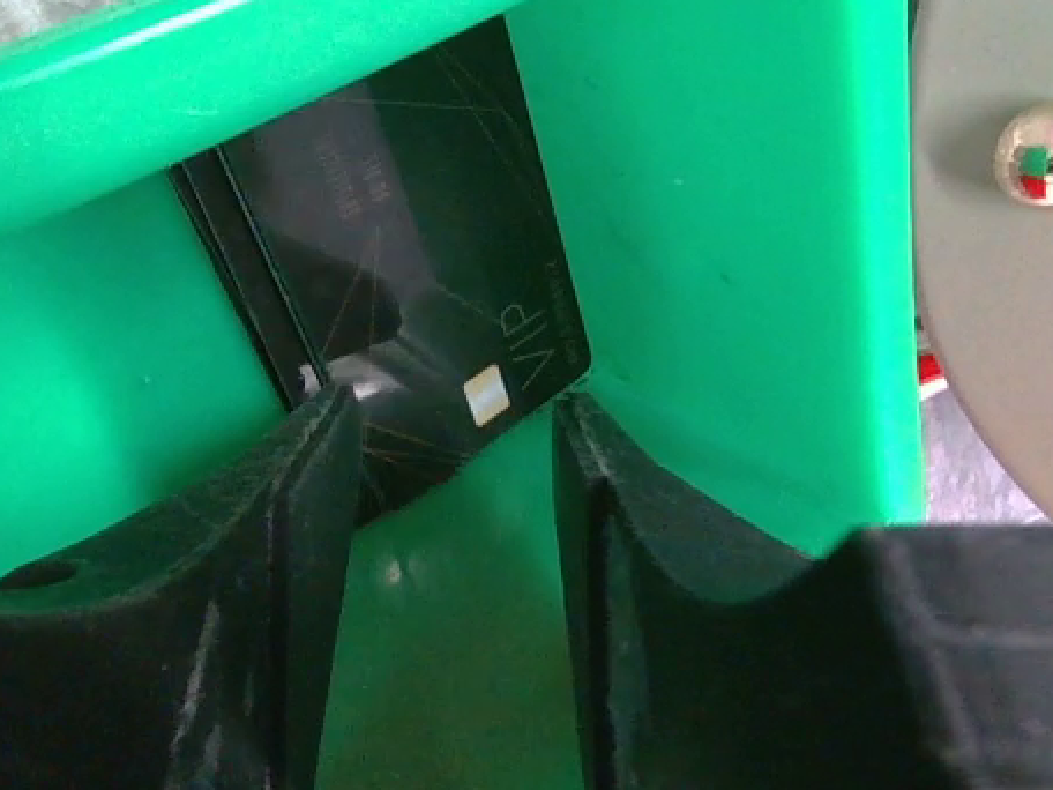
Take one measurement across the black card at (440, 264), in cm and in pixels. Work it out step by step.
True span ≈ 6.1 cm
Edges: (259, 349), (552, 213)
Span in pixels = √((552 − 259)² + (349 − 213)²) = 323 px
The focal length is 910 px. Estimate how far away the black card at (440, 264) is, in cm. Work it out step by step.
Depth = focal length × true span / span in pixels = 910 × 6.1 / 323 = 17.2 cm
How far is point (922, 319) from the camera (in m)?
0.242
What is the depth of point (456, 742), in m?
0.134
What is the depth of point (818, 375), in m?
0.139
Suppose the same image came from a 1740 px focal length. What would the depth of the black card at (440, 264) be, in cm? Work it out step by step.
Depth = focal length × true span / span in pixels = 1740 × 6.1 / 323 = 32.9 cm
